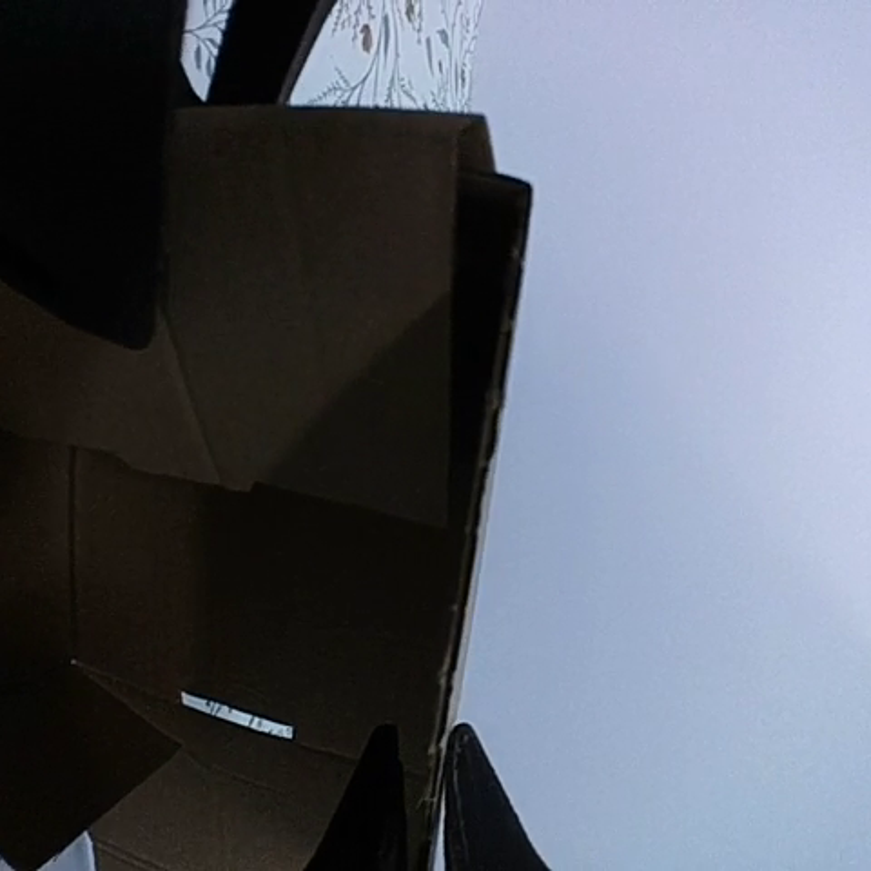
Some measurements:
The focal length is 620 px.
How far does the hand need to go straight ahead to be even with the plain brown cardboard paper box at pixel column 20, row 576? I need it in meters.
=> I'd say 0.032m.
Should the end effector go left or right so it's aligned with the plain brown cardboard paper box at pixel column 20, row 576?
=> I'd say left.
